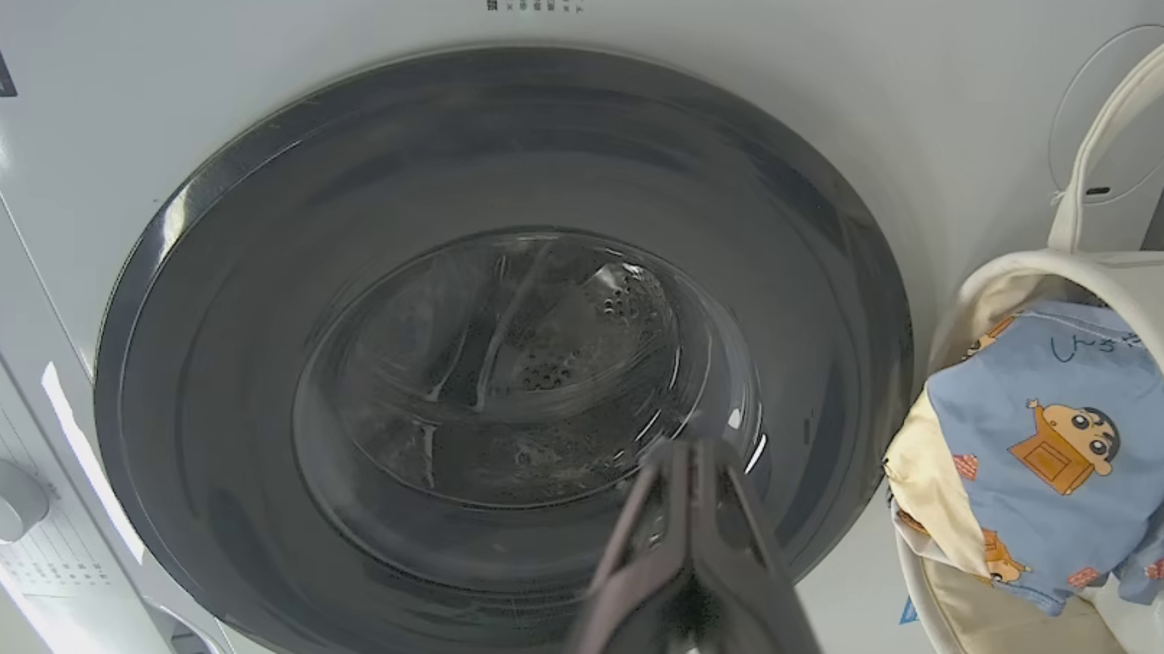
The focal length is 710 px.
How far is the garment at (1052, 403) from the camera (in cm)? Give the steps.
Real size ≈ 15.5 cm
Opposite edges: (1022, 311), (1107, 573)
Size in pixels = √((1107 - 1022)² + (573 - 311)²) = 275 px
Distance from the camera = focal length × real size / size in pixels = 710 × 15.5 / 275 = 40.0 cm
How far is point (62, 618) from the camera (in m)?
0.488
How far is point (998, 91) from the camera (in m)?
0.418
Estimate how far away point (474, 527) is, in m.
0.539
